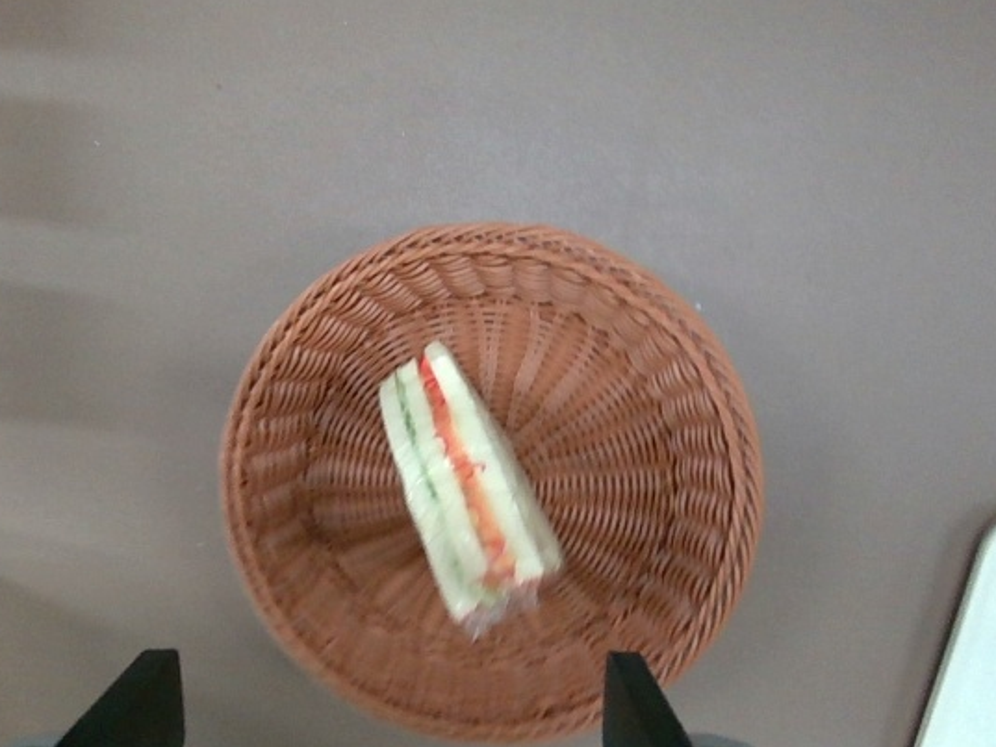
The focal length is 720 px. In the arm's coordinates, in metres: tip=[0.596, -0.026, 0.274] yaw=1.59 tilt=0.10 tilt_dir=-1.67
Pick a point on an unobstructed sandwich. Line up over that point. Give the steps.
Unobstructed sandwich: pixel (466, 488)
Where the gripper would land: (463, 482)
Offset right in the image ≈ 0.002 m
Offset up in the image ≈ -0.002 m
Image right, in the arm's axes = (cos(yaw), sin(yaw)) = (cos(1.59), sin(1.59)) = (-0.019, 1.000)
Image up, in the arm's axes = (-sin(yaw), cos(yaw)) = (-1.000, -0.019)
Move = offset right * image right + offset up * image up = 0.002 * (-0.019, 1.000) + (-0.002) * (-1.000, -0.019) = (0.002, 0.002) m
Goal = tip + move = (0.596, -0.026) + (0.002, 0.002) = (0.598, -0.024) m
Distance to move = sqrt(0.002^2 + 0.002^2) = 0.003 m
Lined up before the move (within 0.02 m)? 0.003 < 0.02, so yes
